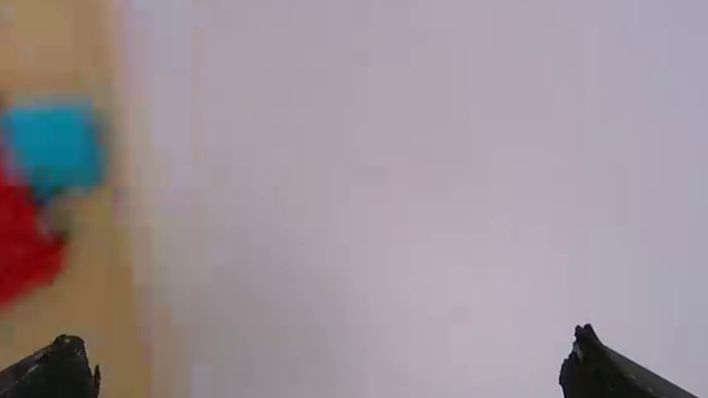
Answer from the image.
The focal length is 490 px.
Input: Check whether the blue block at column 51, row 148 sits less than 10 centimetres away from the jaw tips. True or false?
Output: False.
